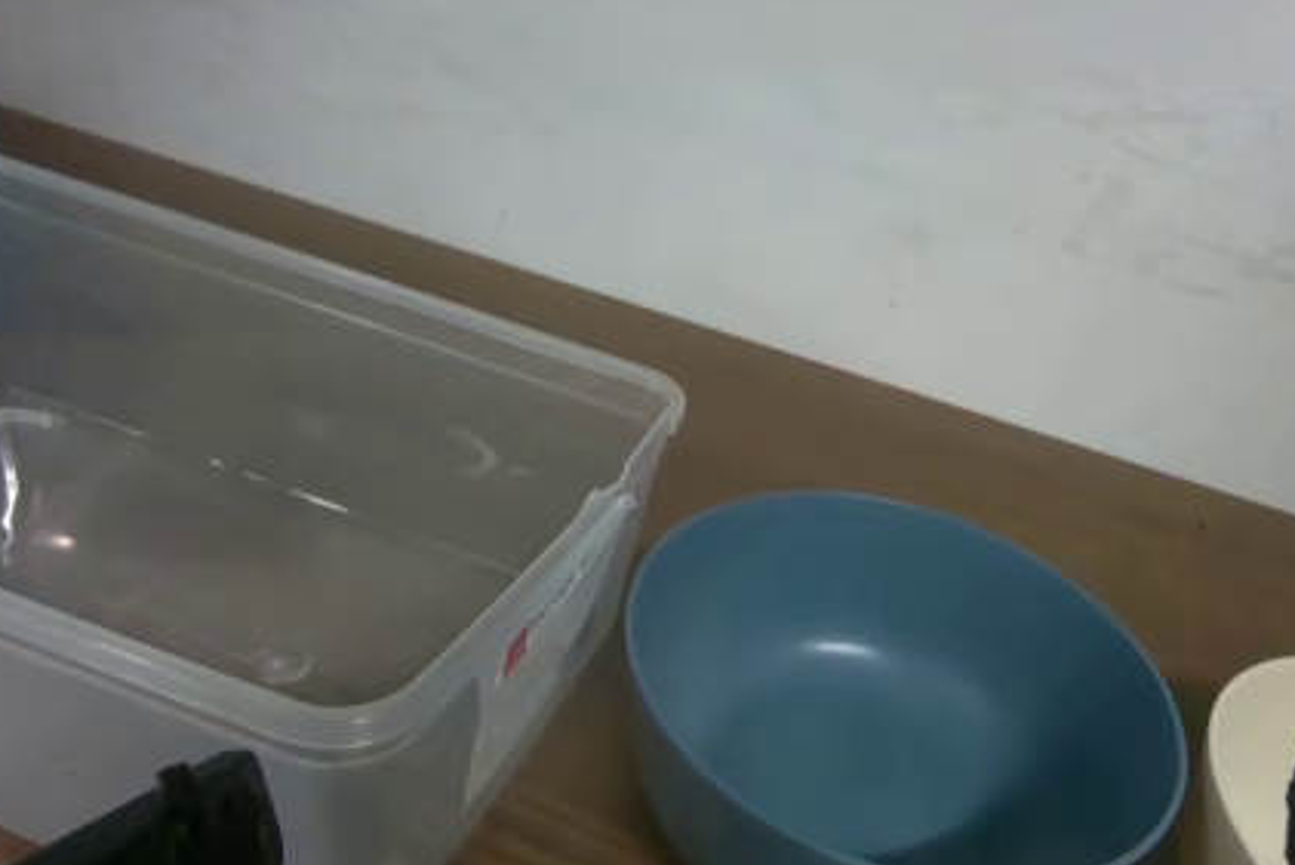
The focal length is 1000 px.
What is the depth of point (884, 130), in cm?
57.9
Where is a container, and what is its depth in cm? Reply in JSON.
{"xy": [216, 506], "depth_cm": 38.8}
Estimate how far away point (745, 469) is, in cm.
50.9
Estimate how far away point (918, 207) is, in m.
0.593
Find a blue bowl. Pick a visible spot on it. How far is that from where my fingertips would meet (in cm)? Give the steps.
Where the fingertips would meet: at (755, 806), depth ~ 9.5 cm
Blue bowl: at (912, 764), depth ~ 34.6 cm
Forward = object depth - fingertip depth = 34.6 - 9.5 = 25.1 cm
Right of the fingertips ~ 5.4 cm
Down from the fingertips ~ 7.8 cm
Distance = sqrt(forward**2 + right**2 + down**2) = sqrt(25.1**2 + 5.4**2 + 7.8**2) = 26.8 cm
